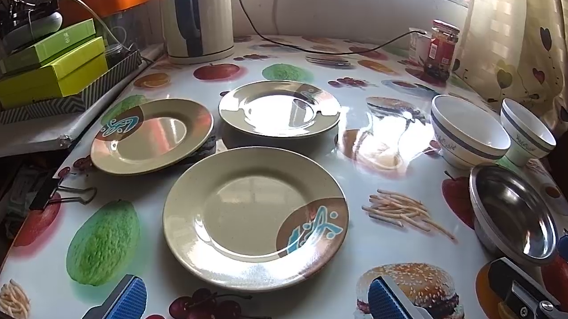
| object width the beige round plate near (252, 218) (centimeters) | 14.5 |
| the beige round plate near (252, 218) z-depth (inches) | 8.7 |
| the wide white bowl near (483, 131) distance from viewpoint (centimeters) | 25.2 |
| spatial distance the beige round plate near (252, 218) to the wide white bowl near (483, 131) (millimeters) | 313 |
